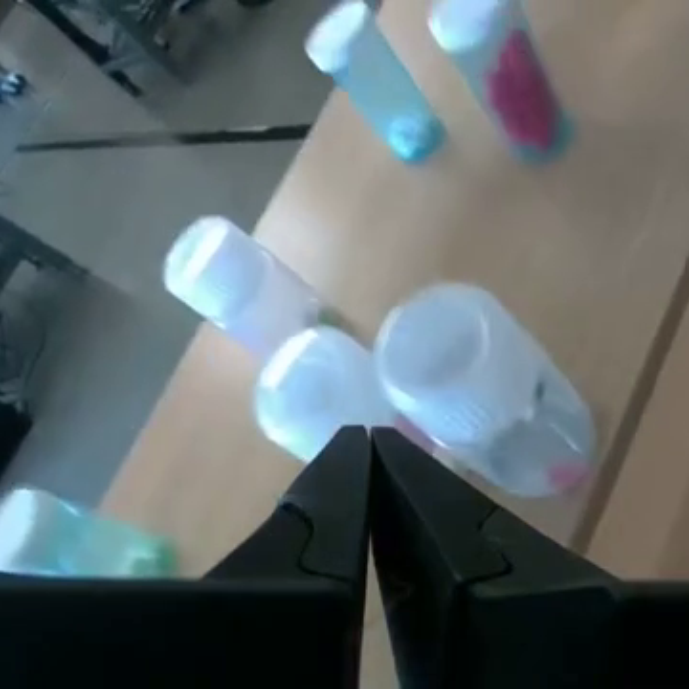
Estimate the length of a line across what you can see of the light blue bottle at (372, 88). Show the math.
Actual size: about 2.2 cm
Endpoints: (354, 104), (401, 64)
Apparent size = sqrt((401 - 354)^2 + (104 - 64)^2) = 62 px
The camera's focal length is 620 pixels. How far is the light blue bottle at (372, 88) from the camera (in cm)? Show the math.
Depth = focal length * actual size / apparent size = 620 * 2.2 / 62 = 22.0 cm
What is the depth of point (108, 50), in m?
3.451
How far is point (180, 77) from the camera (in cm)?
326.5
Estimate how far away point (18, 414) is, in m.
2.554
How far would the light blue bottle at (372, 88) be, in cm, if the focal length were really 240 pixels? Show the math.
Depth = focal length * actual size / apparent size = 240 * 2.2 / 62 = 8.5 cm
